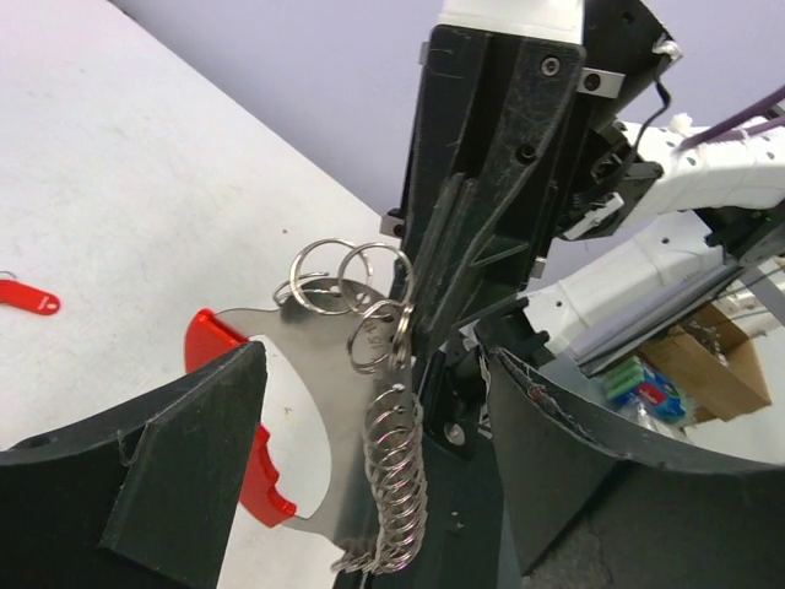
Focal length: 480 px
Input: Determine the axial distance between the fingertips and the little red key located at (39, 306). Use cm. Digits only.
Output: 15.4
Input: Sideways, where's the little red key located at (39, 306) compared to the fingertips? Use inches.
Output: left: 11.0
